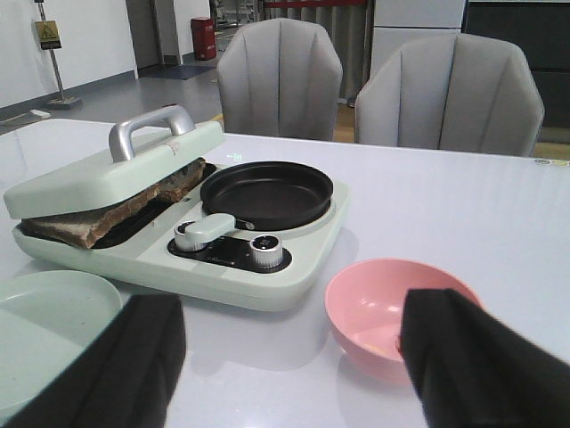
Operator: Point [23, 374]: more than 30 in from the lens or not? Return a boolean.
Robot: False
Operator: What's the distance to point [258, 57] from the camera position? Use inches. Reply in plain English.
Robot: Relative to the camera, point [258, 57] sits at a depth of 68.8 in.
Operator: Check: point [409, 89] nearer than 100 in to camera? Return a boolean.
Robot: True
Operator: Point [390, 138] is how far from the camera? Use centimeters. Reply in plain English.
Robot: Point [390, 138] lies at roughly 128.3 cm from the camera.
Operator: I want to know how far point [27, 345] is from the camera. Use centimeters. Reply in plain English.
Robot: Along the camera's viewing axis, point [27, 345] is 41.3 cm out.
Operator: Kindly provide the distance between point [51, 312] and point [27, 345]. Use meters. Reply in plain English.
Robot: The estimated distance from point [27, 345] to point [51, 312] is 0.046 m.
